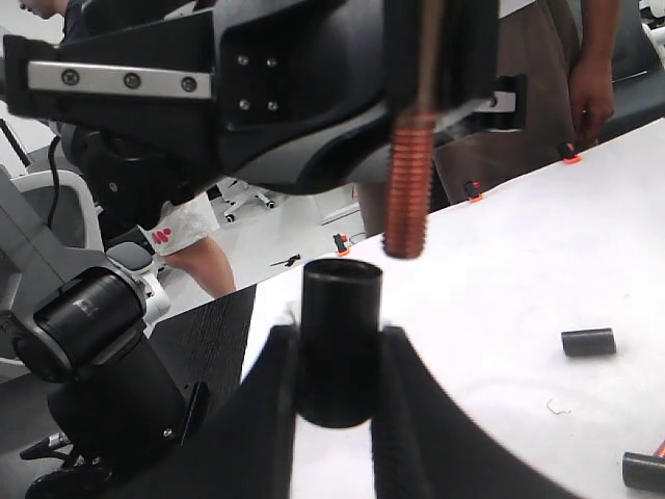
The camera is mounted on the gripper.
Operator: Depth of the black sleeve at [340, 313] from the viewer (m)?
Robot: 0.101
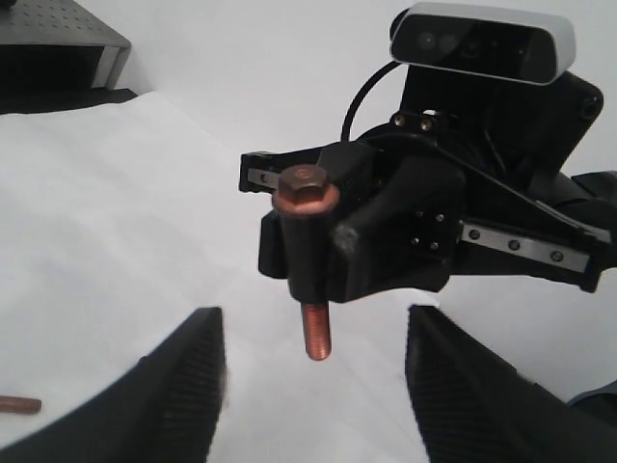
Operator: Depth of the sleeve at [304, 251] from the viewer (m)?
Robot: 0.139
